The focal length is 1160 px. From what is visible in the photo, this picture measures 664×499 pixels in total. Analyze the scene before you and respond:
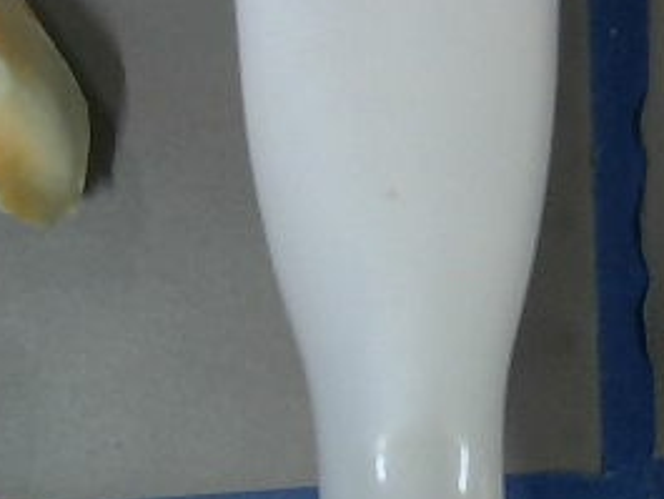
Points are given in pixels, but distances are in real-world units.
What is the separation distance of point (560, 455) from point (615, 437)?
0.035 feet

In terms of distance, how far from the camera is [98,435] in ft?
0.720

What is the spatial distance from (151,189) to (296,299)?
6.8 centimetres

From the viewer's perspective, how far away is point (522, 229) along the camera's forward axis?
0.149 m

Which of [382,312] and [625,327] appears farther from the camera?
[625,327]

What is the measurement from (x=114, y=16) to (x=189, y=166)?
0.093 ft

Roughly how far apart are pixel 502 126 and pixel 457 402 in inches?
1.36

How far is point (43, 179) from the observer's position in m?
0.190

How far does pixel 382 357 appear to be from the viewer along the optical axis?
0.474 feet

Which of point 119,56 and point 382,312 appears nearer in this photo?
point 382,312

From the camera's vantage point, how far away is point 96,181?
0.694 feet

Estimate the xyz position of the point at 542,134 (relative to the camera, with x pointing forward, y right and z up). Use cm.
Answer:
(15.1, 2.7, 1.5)

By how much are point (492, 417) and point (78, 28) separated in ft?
0.346

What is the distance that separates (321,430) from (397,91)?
0.044 metres

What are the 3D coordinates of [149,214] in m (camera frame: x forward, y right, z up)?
(0.212, -0.033, 0.006)

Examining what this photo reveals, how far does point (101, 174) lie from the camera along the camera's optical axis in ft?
0.693

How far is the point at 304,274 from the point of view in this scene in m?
0.149

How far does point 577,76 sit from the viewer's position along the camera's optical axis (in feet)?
0.671

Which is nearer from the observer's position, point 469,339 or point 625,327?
point 469,339

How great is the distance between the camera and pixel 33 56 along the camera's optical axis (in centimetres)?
19.0

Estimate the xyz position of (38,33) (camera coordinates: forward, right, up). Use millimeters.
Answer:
(196, -48, 35)
